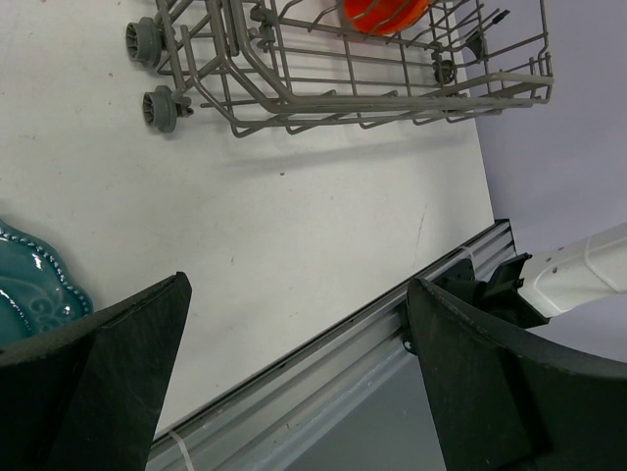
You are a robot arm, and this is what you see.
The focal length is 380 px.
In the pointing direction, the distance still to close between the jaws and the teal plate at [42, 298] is 0.044 meters.
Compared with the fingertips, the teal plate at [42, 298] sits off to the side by 0.171 meters left.
